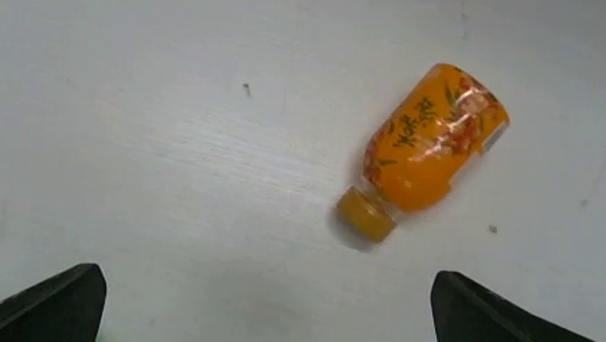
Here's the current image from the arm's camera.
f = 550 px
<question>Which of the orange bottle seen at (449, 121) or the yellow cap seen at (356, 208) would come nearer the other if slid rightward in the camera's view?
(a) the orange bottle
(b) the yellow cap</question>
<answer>(b) the yellow cap</answer>
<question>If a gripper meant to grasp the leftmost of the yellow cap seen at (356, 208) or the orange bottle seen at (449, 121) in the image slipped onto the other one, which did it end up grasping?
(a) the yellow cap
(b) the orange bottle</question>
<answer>(b) the orange bottle</answer>
